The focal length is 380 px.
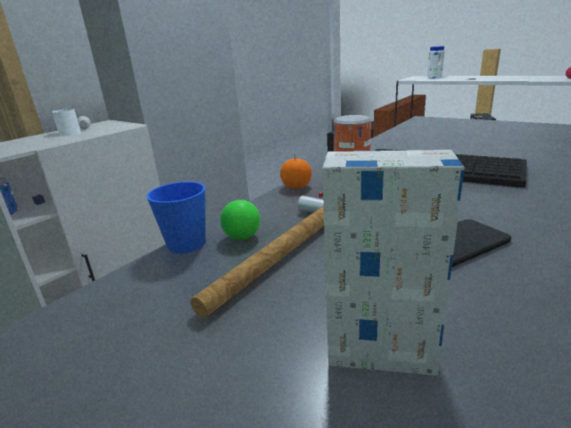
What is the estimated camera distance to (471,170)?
0.702 metres

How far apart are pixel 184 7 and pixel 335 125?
1.428 metres

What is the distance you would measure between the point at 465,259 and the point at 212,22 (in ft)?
6.027

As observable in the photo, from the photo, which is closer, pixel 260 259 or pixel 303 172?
pixel 260 259

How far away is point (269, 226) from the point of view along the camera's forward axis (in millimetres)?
586

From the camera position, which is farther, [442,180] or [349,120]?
[349,120]

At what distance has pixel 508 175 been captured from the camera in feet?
2.220

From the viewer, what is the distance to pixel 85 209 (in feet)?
4.432

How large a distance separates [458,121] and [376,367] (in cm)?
102.3

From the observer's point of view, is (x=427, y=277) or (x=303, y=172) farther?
(x=303, y=172)

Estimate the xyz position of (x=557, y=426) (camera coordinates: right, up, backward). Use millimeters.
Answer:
(189, -148, -267)

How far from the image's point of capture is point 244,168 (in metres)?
2.280

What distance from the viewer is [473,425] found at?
272 mm

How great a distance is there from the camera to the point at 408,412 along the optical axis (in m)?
0.285

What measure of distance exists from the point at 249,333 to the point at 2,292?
36.21 inches

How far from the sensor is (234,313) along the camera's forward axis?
0.403m

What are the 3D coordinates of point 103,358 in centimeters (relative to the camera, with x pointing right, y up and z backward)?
(-16.9, -13.5, -35.6)
